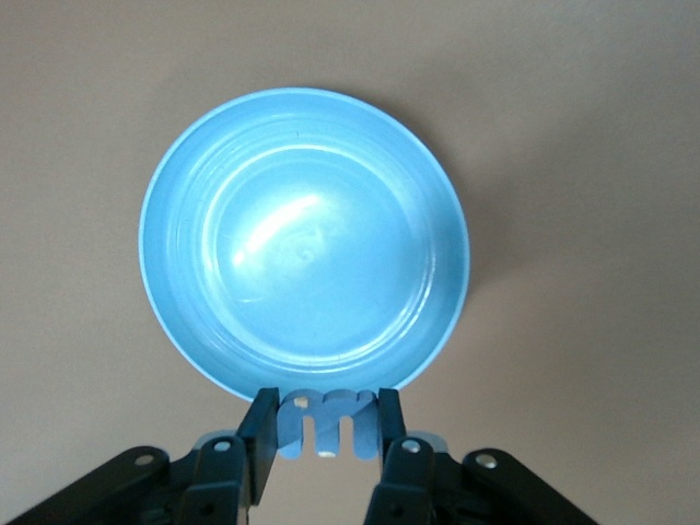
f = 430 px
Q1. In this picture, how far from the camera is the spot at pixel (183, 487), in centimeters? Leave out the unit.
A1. 10.6

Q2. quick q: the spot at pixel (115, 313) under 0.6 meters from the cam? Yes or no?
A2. yes

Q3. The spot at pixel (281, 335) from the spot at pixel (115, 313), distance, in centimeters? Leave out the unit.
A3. 12.4

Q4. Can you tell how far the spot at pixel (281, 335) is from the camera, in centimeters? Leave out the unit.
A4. 28.8

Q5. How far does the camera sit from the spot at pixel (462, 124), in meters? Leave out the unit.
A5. 0.251

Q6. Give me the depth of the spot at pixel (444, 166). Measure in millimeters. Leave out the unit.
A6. 258

